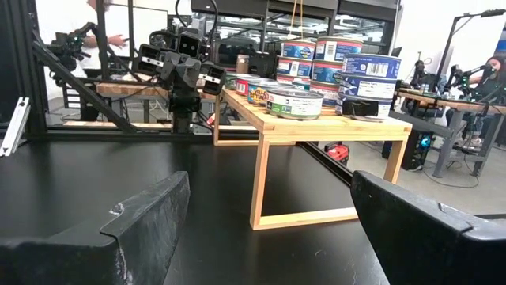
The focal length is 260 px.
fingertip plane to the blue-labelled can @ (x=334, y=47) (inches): 16.2
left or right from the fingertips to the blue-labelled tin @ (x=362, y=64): right
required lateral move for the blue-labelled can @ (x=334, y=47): right
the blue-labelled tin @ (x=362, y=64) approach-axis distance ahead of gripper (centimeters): 30.0
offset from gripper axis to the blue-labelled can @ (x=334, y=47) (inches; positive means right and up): 5.6, 2.0
